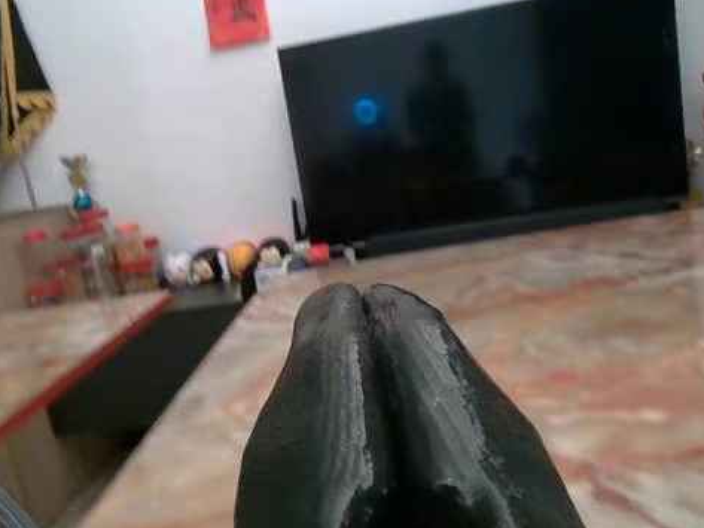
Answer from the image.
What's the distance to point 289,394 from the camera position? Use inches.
Around 2.7 inches.
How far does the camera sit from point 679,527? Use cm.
Depth: 31.5 centimetres.
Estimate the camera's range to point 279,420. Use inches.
Estimated at 2.6 inches.
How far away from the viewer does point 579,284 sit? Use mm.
Roughly 723 millimetres.
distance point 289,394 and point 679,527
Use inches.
They're about 12.5 inches apart.
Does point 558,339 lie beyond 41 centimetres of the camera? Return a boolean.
true
